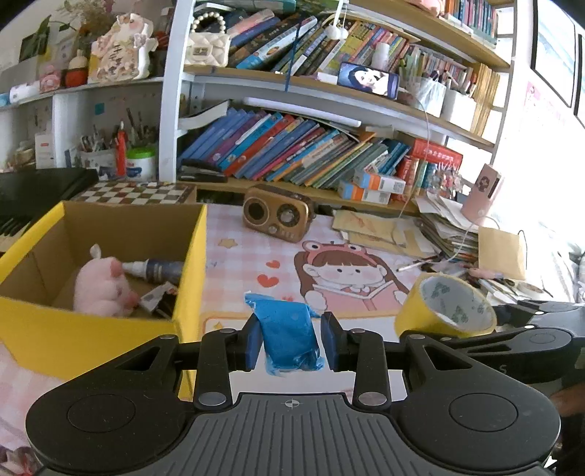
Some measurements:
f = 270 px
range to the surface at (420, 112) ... 57.6cm.
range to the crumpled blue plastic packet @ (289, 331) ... 12.8cm.
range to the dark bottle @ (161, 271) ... 34.8cm.
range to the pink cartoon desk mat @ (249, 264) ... 45.4cm.
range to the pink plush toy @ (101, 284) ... 24.7cm.
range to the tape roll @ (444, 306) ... 24.7cm.
